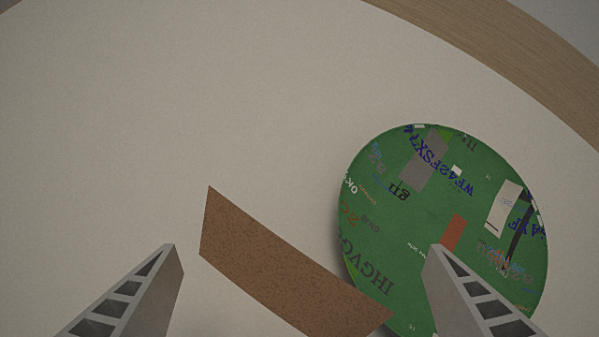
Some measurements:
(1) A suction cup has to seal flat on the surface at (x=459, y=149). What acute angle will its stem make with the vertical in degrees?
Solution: ~32 deg
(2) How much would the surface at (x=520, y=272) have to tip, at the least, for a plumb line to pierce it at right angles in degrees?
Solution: ~29 deg
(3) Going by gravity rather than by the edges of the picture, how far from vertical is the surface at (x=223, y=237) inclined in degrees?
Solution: ~23 deg
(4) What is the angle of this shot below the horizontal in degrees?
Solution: ~57 deg
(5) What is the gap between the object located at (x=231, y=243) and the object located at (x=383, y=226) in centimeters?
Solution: ~0.6 centimeters
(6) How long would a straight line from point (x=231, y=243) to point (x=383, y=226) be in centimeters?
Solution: ~13.3 centimeters
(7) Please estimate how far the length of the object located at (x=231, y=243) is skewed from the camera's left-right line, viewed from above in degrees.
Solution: ~35 deg
